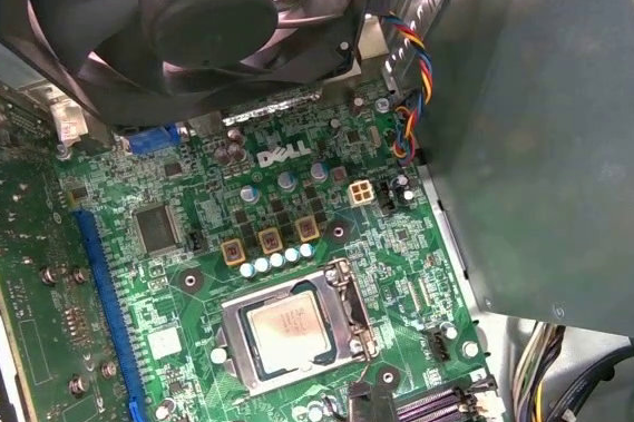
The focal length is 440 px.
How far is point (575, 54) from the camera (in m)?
0.111
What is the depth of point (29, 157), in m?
0.174
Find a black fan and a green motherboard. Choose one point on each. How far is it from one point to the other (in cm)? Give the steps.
Black fan: at (154, 37), depth ≈ 11.6 cm
Green motherboard: at (227, 234), depth ≈ 21.4 cm
Gap across the image ≈ 5.5 cm
Depth gap = 21.4 − 11.6 = 9.8 cm
Total distance = √(gap across the image² + depth gap²) = √(5.5² + 9.8²) = 11.2 cm
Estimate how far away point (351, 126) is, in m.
0.228
